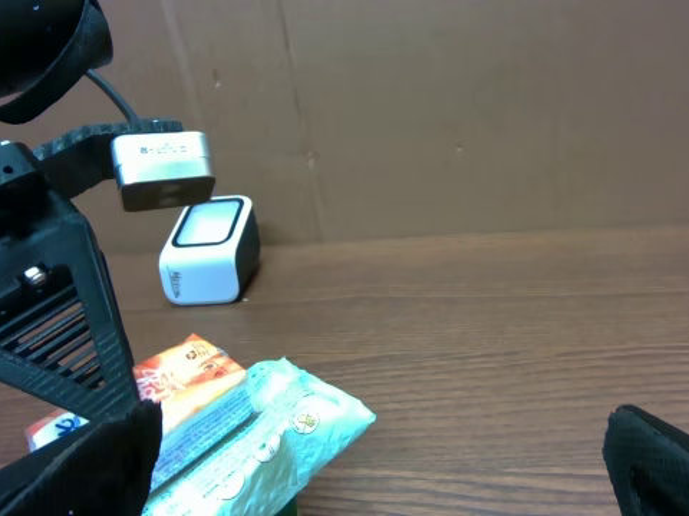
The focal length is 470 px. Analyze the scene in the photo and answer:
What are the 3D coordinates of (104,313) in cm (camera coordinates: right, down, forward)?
(-9.3, 2.1, 18.9)

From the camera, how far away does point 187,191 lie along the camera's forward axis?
0.231 m

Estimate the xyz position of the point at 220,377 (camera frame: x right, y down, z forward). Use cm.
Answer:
(-5.3, 5.2, 20.6)

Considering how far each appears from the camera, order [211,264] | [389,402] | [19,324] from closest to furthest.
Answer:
[19,324], [389,402], [211,264]

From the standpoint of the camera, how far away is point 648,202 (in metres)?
0.556

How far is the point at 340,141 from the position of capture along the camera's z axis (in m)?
0.598

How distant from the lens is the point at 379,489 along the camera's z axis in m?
0.291

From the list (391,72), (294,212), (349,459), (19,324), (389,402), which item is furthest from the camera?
(294,212)

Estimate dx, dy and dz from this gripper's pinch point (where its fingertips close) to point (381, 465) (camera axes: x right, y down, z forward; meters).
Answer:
(0.017, 0.103, 0.213)

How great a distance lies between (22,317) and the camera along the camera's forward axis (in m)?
0.184

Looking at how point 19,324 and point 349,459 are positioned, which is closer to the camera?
point 19,324

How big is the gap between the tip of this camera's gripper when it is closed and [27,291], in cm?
15.6

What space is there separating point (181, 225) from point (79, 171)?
0.347 metres

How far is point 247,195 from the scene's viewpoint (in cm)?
65.6

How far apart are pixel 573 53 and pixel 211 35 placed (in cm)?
42.5

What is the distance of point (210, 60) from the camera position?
0.585 m

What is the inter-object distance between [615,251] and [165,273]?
1.677ft

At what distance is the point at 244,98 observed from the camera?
0.598 meters

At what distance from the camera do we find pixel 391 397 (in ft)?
1.185

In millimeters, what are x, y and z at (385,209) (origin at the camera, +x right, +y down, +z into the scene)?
(57, -65, 628)

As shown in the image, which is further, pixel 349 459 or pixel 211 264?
pixel 211 264

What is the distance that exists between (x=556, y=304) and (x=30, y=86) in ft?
1.408

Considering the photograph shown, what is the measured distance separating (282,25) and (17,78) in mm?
385

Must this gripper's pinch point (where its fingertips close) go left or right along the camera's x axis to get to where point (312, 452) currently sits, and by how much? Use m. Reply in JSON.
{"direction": "left", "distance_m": 0.021}

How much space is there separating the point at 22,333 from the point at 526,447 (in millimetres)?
284

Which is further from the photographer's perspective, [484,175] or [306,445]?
[484,175]

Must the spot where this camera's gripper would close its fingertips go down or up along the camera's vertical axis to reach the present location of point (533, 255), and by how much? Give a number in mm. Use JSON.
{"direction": "up", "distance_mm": 37}
